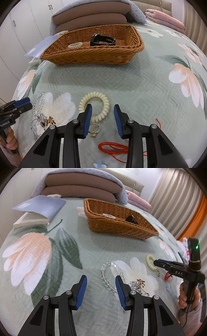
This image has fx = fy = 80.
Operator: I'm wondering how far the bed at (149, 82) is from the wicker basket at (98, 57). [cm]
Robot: 11.8 centimetres
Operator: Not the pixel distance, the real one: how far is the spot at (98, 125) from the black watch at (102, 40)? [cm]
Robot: 21.6 centimetres
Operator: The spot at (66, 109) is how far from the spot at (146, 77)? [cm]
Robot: 17.6 centimetres
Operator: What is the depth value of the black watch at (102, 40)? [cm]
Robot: 20.6 centimetres
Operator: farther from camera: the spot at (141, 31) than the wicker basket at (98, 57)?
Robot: yes
